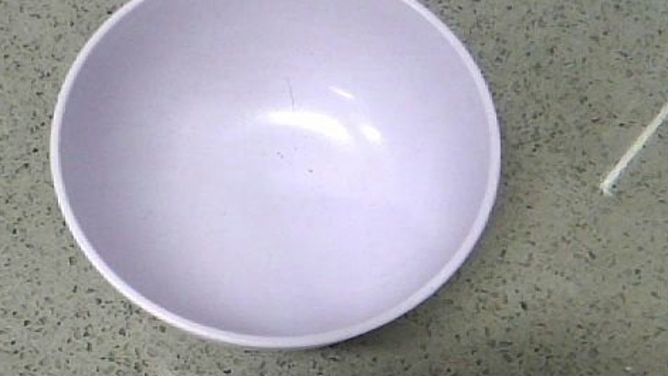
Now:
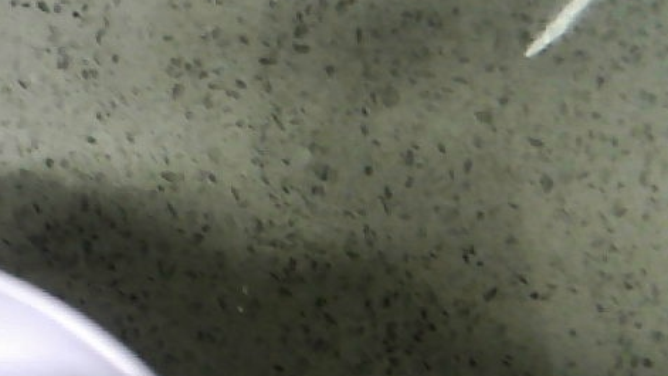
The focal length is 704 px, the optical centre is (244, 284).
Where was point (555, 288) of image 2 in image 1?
[633, 130]
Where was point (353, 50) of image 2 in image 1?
[519, 6]
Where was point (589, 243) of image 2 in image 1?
[653, 111]
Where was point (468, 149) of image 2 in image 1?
[583, 58]
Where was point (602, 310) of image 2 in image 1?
[661, 144]
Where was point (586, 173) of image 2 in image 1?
[651, 78]
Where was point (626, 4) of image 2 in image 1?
out of view
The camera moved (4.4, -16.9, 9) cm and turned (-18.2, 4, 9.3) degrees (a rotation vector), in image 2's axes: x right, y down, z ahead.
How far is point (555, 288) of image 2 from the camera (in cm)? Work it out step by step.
Same point in image 1: (633, 130)
Lens distortion: small
With the camera's turn undone = (633, 130) rotated by (18.2, -4, -9.3) degrees = (570, -187)
Disparity in y = -187 - 288 = -475 px
Pixels from centre = -187 - 284 = -471 px
Depth = (focal length * move down - pixels from centre * move ahead) / disparity = (704 * (-16.9) - (-471) * 9) / (-475) = (-11897.6 - (-4239)) / (-475) = -7658.6 / (-475) = 16.1 cm
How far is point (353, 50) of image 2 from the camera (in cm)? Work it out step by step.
Same point in image 1: (519, 6)
Lens distortion: small
With the camera's turn undone = (519, 6) rotated by (18.2, -4, -9.3) degrees = (439, -338)
Disparity in y = -338 - 50 = -388 px
Pixels from centre = -338 - 284 = -622 px
Depth = (focal length * move down - pixels from centre * move ahead) / disparity = (704 * (-16.9) - (-622) * 9) / (-388) = (-11897.6 - (-5598)) / (-388) = -6299.6 / (-388) = 16.2 cm
